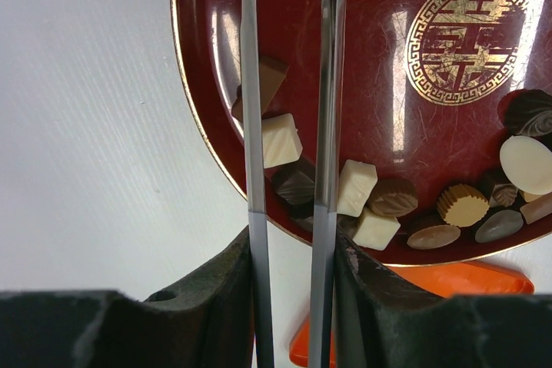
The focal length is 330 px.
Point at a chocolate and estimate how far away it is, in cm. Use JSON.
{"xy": [533, 113], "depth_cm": 19.1}
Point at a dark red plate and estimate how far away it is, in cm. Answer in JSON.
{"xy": [440, 54], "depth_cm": 18.1}
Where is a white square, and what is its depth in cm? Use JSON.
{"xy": [377, 228], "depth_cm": 23.1}
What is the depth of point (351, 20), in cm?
16.9
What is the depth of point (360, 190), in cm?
21.3
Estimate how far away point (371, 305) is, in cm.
6.1
